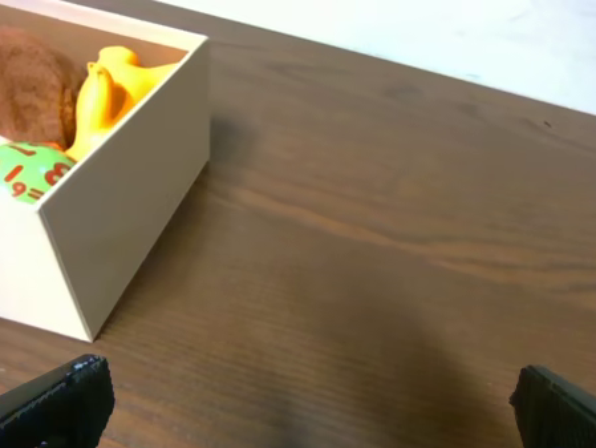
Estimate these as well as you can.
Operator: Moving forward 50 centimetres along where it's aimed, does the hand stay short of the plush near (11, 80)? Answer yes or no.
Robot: No.
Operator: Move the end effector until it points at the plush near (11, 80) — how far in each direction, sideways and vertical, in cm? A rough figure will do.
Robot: That's 19 centimetres left and 5 centimetres up.
